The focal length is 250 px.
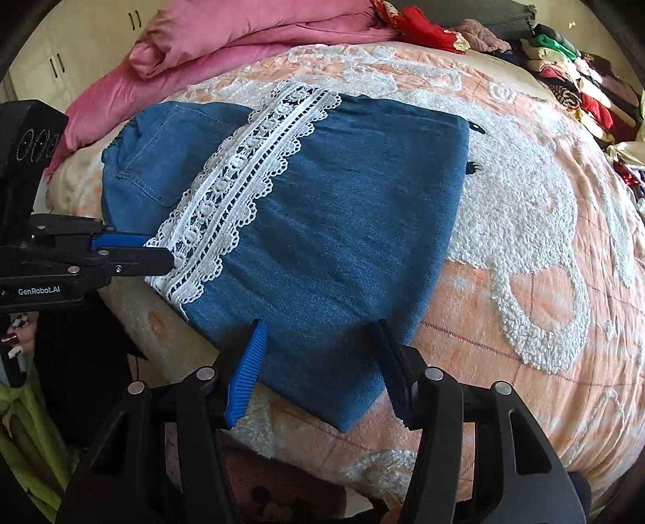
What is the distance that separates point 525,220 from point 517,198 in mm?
22

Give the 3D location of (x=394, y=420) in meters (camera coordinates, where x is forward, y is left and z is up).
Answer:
(0.099, -0.035, -0.074)

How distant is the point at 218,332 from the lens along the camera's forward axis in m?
0.122

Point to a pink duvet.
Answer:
(242,36)

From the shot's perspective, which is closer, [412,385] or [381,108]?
[412,385]

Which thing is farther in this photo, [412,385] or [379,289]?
[379,289]

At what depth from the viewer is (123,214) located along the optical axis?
16.1cm

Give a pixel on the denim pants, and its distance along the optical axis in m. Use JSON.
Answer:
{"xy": [322, 209], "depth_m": 0.139}

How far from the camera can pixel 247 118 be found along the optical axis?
0.189 metres

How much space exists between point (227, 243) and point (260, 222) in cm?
2.4

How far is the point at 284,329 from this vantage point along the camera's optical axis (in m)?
0.119

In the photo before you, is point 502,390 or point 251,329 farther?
point 251,329

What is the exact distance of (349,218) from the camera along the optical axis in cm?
13.5

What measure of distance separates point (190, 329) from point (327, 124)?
176 millimetres

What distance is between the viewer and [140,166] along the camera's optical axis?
17.4 centimetres

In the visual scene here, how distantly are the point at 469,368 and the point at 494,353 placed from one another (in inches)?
0.67

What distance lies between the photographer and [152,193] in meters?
0.171

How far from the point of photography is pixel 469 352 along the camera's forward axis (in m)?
0.104

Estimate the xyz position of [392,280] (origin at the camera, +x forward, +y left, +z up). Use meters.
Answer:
(0.119, -0.035, -0.007)

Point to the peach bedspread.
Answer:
[544, 290]
